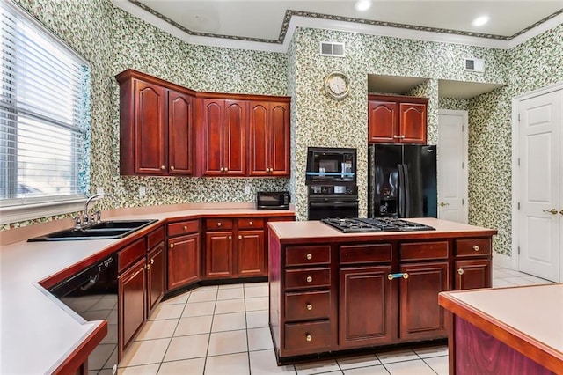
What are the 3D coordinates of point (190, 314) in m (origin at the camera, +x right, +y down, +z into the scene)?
(-0.92, 1.29, 2.73)

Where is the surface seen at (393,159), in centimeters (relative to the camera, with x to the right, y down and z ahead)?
(151, -37, 362)

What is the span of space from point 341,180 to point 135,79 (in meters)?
2.74

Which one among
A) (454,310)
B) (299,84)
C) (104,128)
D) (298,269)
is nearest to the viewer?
(454,310)

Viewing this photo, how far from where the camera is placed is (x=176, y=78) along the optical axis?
3.80m

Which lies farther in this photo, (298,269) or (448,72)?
(448,72)

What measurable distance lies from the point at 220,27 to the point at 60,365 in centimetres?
412

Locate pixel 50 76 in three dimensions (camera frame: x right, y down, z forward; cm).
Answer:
(-188, -91, 219)

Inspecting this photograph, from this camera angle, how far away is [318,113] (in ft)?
11.8

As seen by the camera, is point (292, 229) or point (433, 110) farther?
point (433, 110)

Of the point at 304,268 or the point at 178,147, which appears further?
the point at 178,147

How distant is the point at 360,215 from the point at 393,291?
1718 mm

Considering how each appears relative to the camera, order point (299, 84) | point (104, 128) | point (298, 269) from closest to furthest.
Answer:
point (298, 269) → point (104, 128) → point (299, 84)

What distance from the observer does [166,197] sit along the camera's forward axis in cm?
370

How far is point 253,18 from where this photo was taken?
11.5ft

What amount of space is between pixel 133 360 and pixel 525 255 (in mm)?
5013

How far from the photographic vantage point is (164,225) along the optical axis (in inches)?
115

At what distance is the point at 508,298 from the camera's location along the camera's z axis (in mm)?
941

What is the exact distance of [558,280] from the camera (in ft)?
11.4

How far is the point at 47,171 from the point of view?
218 centimetres

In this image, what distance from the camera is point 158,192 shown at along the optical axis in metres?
3.61

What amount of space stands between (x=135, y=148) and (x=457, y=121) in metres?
5.17

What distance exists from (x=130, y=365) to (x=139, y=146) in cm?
217
